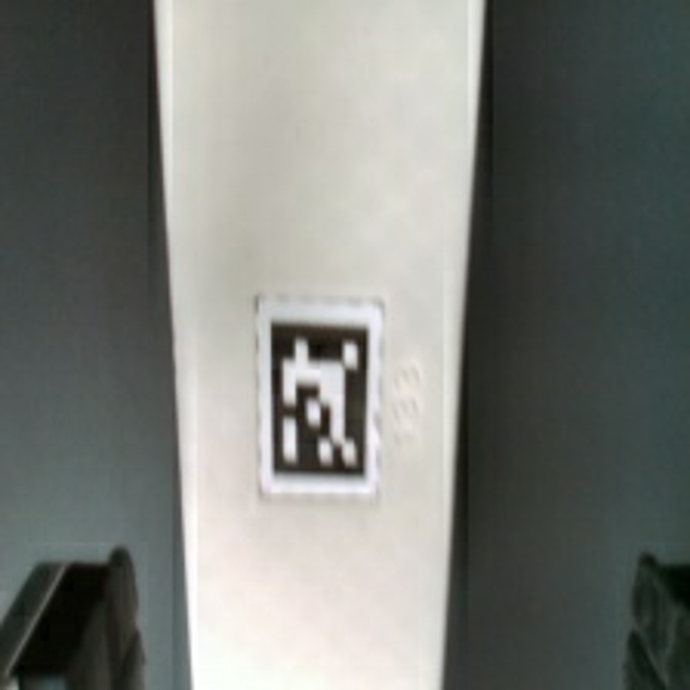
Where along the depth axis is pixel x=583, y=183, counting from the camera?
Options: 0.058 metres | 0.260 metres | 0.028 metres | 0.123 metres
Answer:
0.123 metres
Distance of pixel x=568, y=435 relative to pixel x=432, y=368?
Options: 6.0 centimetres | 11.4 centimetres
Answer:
6.0 centimetres
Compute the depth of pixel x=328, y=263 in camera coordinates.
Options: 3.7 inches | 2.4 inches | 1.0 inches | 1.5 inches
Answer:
3.7 inches
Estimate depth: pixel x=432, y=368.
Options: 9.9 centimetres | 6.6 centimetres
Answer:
9.9 centimetres
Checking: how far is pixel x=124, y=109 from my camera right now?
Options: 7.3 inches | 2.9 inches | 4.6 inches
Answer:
4.6 inches
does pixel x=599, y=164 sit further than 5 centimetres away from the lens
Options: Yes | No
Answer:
Yes
